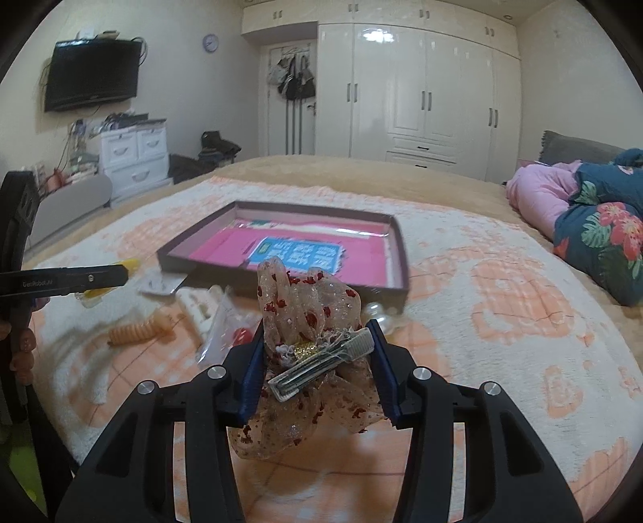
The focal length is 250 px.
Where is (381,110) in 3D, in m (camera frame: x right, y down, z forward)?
(0.656, -1.627, 2.183)

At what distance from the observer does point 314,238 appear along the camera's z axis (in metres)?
0.397

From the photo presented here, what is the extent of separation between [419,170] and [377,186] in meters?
0.799

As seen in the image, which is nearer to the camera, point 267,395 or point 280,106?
point 267,395

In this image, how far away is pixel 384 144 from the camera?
2362 mm

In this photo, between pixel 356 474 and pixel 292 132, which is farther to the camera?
pixel 292 132

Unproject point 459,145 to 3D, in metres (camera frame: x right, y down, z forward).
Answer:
(1.502, -1.274, 2.115)

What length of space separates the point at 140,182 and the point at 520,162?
11.561 ft

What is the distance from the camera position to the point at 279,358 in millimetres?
95

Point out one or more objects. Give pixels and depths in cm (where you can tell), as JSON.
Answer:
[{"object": "sheer beige bow hair clip", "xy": [310, 322], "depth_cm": 10.7}, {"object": "orange spiral hair tie", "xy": [137, 330]}]

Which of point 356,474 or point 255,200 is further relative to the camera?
point 255,200

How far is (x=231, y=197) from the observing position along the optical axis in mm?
597

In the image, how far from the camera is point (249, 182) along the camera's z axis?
75.6cm

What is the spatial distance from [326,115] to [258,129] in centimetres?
124.1

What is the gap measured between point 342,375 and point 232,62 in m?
3.306

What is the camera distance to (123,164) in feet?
3.460

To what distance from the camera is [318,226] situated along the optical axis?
432 mm

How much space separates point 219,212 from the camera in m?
0.404
